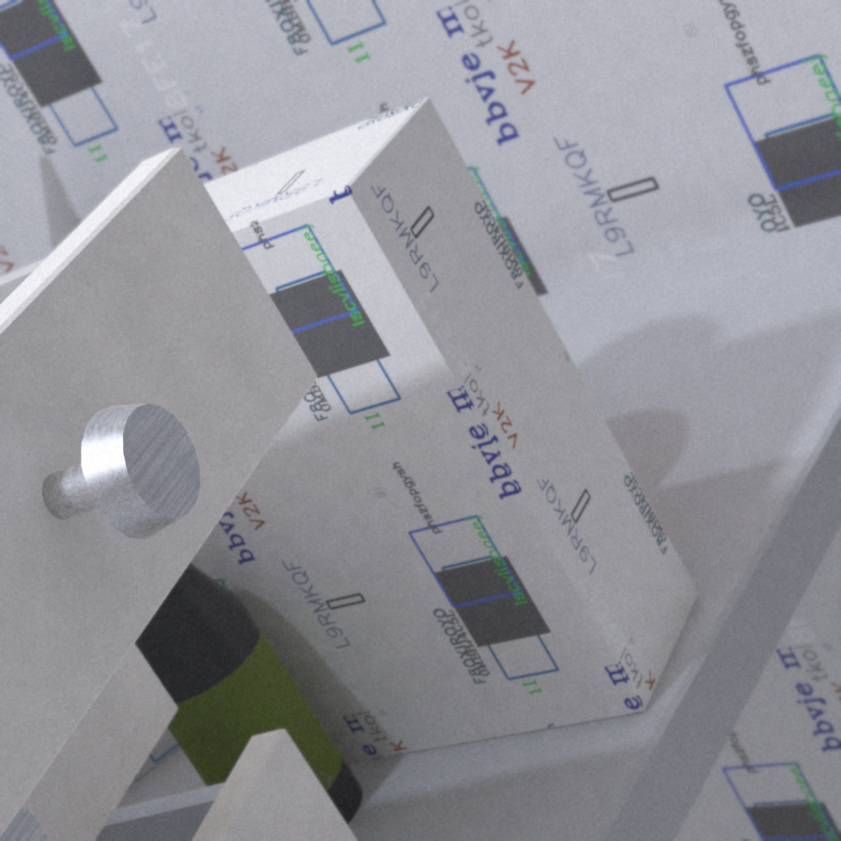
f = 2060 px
Operator: Please determine whether the spot at pixel (455,77) is closer to the camera than the spot at pixel (320,475). Return a boolean.
Robot: False
Operator: Give me the depth of the box at (433,466). (Unit: inches)
Robot: 25.2 inches.
Operator: farther from camera: the spot at pixel (721,312) or the spot at pixel (378,177)?
Robot: The spot at pixel (721,312).
Operator: So how far away from us is the spot at pixel (562,688) in this picture in inches?
Robot: 26.4 inches.
Operator: Depth reading at the spot at pixel (551,719) in inches?
Robot: 26.8 inches.
Operator: Depth of the spot at pixel (333,728) from the viewer in inches?
Robot: 28.5 inches.
